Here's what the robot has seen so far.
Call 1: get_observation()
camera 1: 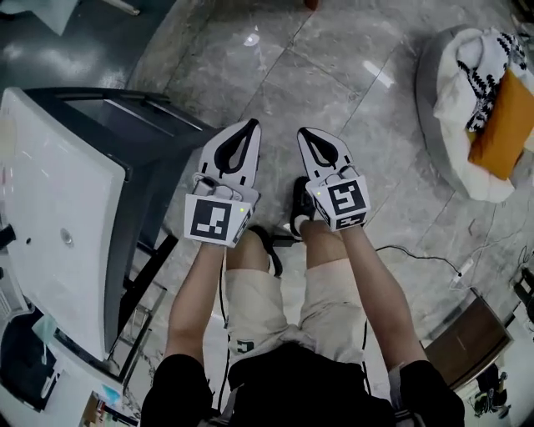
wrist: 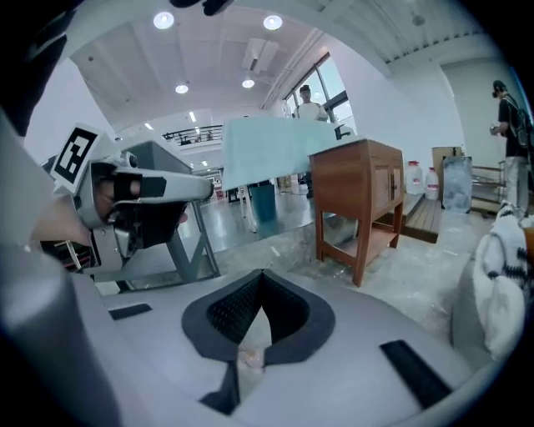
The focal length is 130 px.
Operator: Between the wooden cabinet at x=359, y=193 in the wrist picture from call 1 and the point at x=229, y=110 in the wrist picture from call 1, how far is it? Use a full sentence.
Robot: Taking depth into account, the point at x=229, y=110 in the wrist picture from call 1 and the wooden cabinet at x=359, y=193 in the wrist picture from call 1 are 7.11 meters apart.
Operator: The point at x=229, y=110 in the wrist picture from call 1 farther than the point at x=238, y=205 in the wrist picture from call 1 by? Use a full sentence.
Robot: Relative to the point at x=238, y=205 in the wrist picture from call 1, the point at x=229, y=110 in the wrist picture from call 1 is further back by 3.10 meters.
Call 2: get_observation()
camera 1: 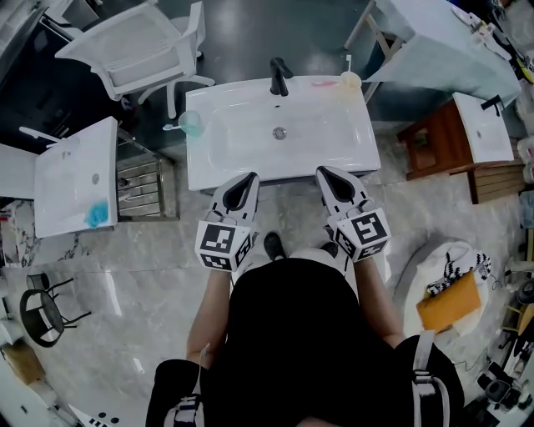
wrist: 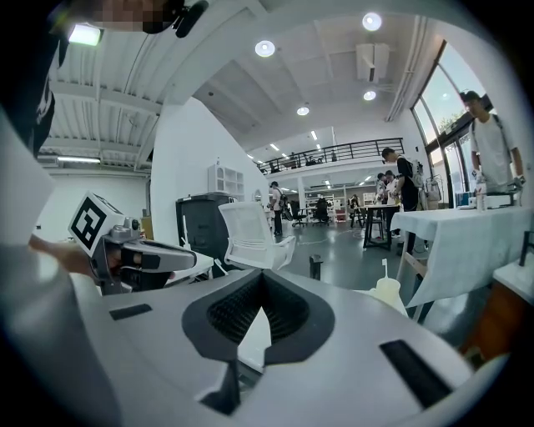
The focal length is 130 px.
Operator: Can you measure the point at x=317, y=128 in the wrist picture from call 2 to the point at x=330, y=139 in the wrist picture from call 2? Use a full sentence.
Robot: The segment joining the point at x=317, y=128 in the wrist picture from call 2 and the point at x=330, y=139 in the wrist picture from call 2 has a length of 0.84 meters.
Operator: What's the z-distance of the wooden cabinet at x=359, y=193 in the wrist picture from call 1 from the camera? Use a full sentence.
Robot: The wooden cabinet at x=359, y=193 in the wrist picture from call 1 sits 0.49 meters from the camera.
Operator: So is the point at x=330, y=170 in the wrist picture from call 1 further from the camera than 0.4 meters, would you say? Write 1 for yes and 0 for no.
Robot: 1
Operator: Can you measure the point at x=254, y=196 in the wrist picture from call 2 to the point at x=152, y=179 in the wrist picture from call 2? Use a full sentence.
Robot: The real-world distance between the point at x=254, y=196 in the wrist picture from call 2 and the point at x=152, y=179 in the wrist picture from call 2 is approximately 3.05 meters.
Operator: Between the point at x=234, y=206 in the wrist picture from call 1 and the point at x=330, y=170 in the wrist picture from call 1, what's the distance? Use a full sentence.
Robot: The point at x=330, y=170 in the wrist picture from call 1 lies at a distance from the point at x=234, y=206 in the wrist picture from call 1 of about 1.72 meters.
